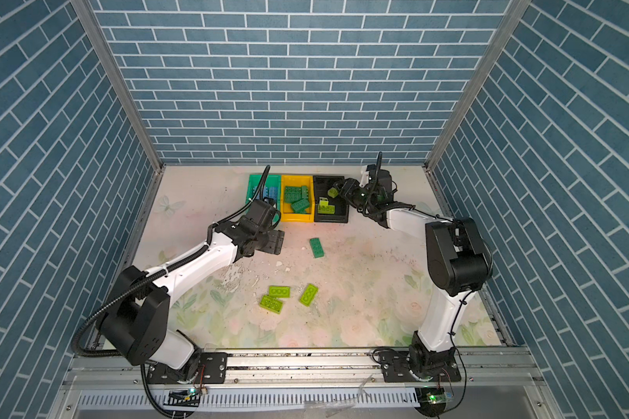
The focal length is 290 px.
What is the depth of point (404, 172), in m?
1.238
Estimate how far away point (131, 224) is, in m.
1.075
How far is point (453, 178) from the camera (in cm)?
112.1
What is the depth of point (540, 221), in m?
0.737
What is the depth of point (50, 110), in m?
0.692
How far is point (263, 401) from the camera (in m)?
0.714
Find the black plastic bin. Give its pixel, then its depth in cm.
(324, 184), 115.6 cm
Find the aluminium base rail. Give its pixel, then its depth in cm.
(262, 383), 74.1 cm
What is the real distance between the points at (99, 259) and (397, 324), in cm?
90.9
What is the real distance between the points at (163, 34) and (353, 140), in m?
0.769
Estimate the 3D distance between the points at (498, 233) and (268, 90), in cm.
87.3
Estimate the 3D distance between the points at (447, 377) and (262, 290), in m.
0.539
